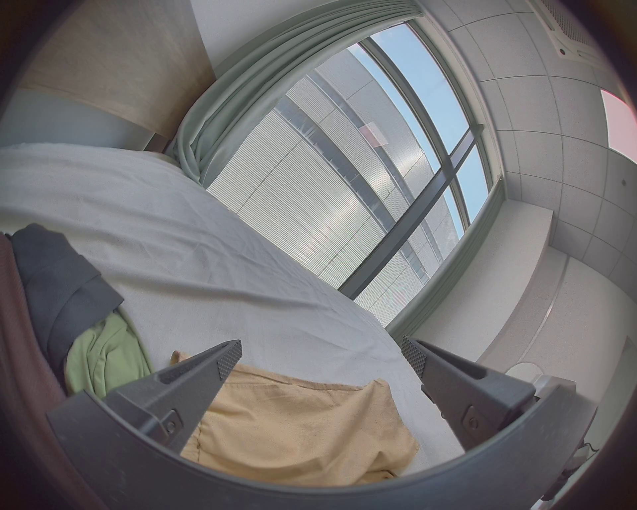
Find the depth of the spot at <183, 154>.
Roughly 60.4 cm.

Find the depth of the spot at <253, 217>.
Roughly 100.4 cm.

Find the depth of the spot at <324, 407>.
Roughly 22.7 cm.

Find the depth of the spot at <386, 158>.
Roughly 114.9 cm.

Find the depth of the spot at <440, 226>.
Roughly 151.0 cm.

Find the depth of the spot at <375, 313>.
Roughly 157.7 cm.

